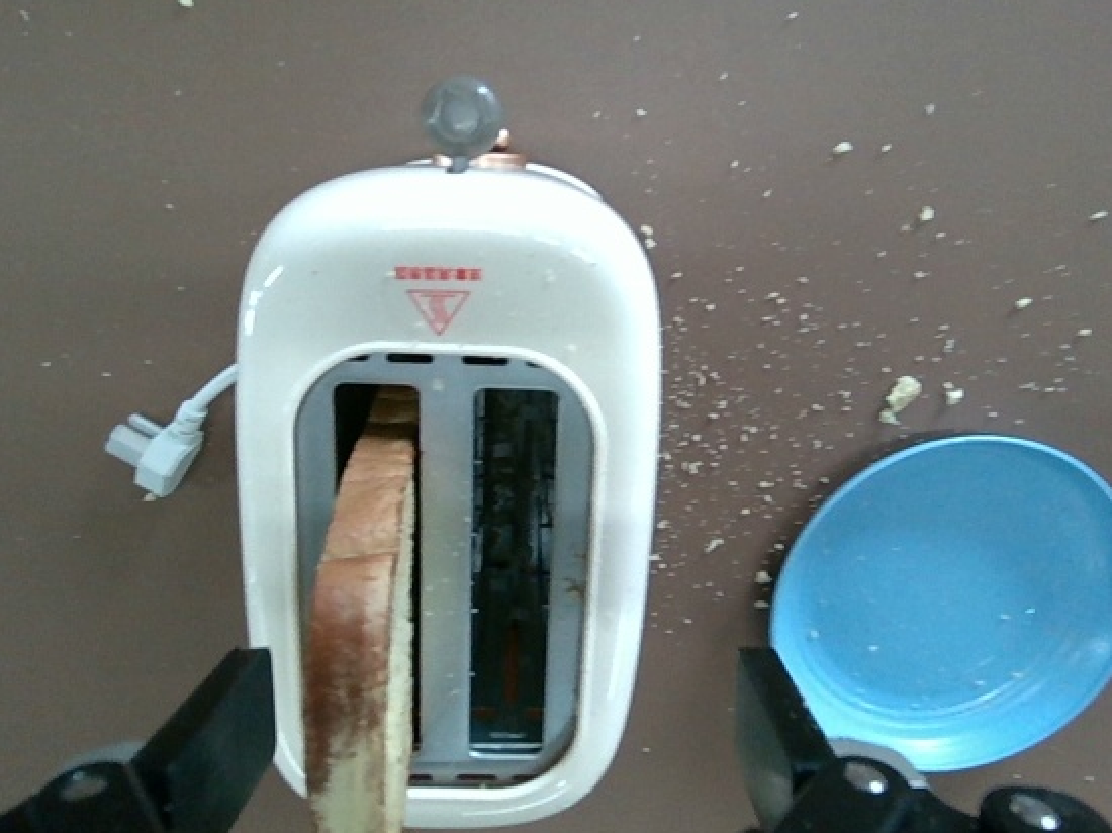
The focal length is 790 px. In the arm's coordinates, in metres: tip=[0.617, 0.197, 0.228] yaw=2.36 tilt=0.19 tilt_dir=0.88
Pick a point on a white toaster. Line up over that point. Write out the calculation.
White toaster: at (451, 269)
Going straight down, the gripper lands at: (518, 491)
Gap right in the image: about -0.015 m
Gap up in the image: about 0.072 m
Image right, in the arm's axes = (cos(yaw), sin(yaw)) = (cos(2.36), sin(2.36)) = (-0.710, 0.704)
Image up, in the arm's axes = (-sin(yaw), cos(yaw)) = (-0.704, -0.710)
Move = gap right * image right + gap up * image up = -0.015 * (-0.710, 0.704) + 0.072 * (-0.704, -0.710) = (-0.040, -0.062) m
Goal = tip + move = (0.617, 0.197) + (-0.040, -0.062) = (0.577, 0.135) m
Distance to move = sqrt((-0.040)^2 + (-0.062)^2) = 0.074 m
Lined up before the move (within 0.02 m)? 0.074 >= 0.02, so no
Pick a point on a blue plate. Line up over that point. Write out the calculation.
Blue plate: at (965, 591)
Going straight down, the gripper lands at: (518, 491)
Gap right in the image: about 0.237 m
Gap up in the image: about -0.132 m
Image right, in the arm's axes = (cos(yaw), sin(yaw)) = (cos(2.36), sin(2.36)) = (-0.710, 0.704)
Image up, in the arm's axes = (-sin(yaw), cos(yaw)) = (-0.704, -0.710)
Move = gap right * image right + gap up * image up = 0.237 * (-0.710, 0.704) + (-0.132) * (-0.704, -0.710) = (-0.075, 0.261) m
Goal = tip + move = (0.617, 0.197) + (-0.075, 0.261) = (0.542, 0.458) m
Distance to move = sqrt((-0.075)^2 + 0.261^2) = 0.272 m
Lined up before the move (within 0.02 m)? 0.272 >= 0.02, so no
